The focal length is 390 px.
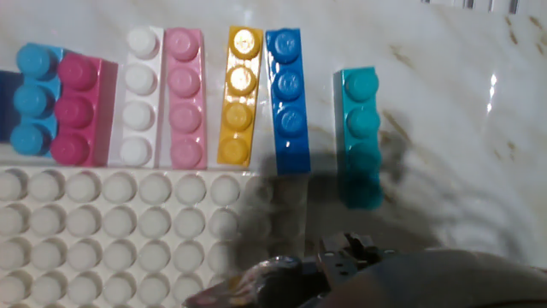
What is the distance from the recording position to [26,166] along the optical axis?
1.176ft

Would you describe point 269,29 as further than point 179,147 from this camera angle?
Yes

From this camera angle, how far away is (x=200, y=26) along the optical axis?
1.231ft

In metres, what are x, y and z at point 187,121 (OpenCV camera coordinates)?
(-0.082, -0.032, 0.347)

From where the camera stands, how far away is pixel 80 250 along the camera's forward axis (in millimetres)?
355

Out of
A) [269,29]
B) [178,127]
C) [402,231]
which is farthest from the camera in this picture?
[402,231]

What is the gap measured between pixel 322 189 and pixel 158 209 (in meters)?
0.16

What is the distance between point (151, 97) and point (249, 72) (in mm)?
95

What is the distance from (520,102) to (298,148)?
24.3cm

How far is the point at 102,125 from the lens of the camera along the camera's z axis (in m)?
0.35

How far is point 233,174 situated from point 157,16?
168mm

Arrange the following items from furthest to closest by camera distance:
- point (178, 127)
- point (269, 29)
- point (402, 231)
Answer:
1. point (402, 231)
2. point (269, 29)
3. point (178, 127)

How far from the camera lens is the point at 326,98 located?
0.39 metres

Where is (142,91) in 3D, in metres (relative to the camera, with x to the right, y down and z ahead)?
(-0.122, -0.058, 0.346)

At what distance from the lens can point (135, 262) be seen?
1.208 ft

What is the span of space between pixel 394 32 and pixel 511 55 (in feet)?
0.41

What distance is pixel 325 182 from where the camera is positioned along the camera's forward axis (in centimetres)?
39.9

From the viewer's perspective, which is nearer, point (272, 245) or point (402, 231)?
point (272, 245)

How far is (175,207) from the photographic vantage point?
366 mm

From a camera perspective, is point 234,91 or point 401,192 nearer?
point 234,91

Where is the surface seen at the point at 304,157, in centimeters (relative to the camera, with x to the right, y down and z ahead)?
(2.3, 0.1, 35.0)

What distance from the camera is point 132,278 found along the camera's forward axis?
36.8 centimetres
